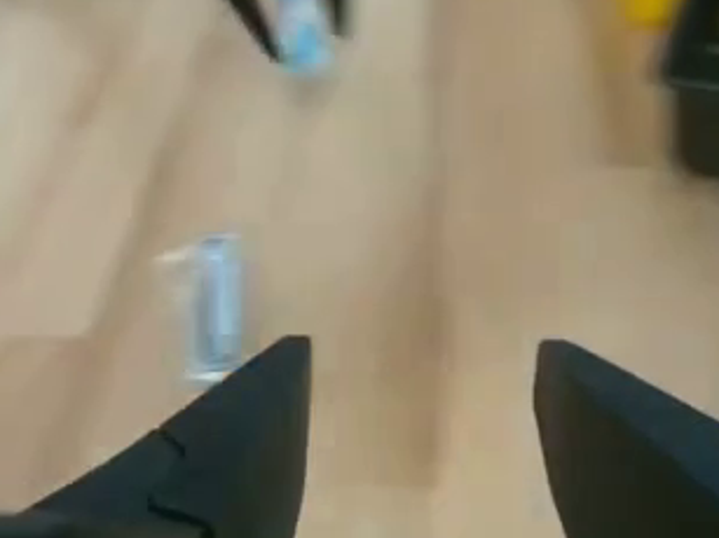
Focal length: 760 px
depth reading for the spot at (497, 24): 15 inches.
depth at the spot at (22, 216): 14 inches.
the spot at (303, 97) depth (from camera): 15 inches.
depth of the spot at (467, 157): 13 inches.
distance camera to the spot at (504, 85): 14 inches.
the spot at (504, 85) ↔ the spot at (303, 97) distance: 4 inches.
